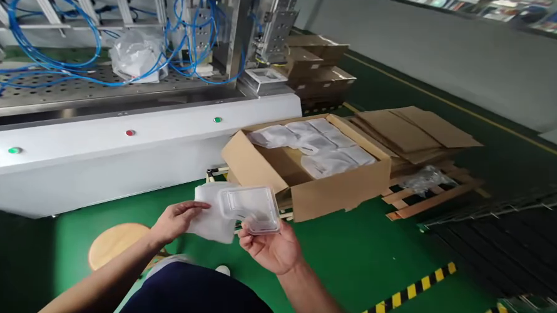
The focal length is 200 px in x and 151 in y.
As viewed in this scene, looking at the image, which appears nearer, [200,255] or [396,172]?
[200,255]

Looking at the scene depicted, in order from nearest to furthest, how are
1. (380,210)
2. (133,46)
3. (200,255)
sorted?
(133,46), (200,255), (380,210)

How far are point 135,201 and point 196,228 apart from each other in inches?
52.28

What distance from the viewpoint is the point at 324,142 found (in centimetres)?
90.3

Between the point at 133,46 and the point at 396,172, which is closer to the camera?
the point at 133,46

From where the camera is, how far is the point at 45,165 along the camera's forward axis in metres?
0.514

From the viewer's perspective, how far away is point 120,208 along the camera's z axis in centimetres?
123.5

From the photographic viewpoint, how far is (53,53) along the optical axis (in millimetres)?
703

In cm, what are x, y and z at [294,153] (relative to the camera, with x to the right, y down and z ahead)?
(6.1, -1.5, 86.4)

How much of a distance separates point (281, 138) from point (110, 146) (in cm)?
66.3

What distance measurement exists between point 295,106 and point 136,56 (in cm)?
74.8

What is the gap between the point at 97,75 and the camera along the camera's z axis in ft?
2.319

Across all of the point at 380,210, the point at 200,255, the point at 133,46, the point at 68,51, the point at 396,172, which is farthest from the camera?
the point at 380,210

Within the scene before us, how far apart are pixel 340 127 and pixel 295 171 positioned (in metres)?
0.424

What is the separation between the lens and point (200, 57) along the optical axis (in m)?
0.835

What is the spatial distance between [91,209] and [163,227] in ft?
4.911

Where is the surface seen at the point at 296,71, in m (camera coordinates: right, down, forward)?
(0.153, -1.147, 2.188)

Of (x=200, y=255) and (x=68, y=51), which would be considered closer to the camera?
(x=68, y=51)

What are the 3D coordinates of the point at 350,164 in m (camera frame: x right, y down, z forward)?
(0.253, 0.042, 0.825)

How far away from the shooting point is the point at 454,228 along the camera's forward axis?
5.967 ft

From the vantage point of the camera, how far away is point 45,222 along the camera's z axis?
1029 mm

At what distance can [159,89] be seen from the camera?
2.450ft

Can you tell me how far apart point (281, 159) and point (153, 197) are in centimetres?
126.3
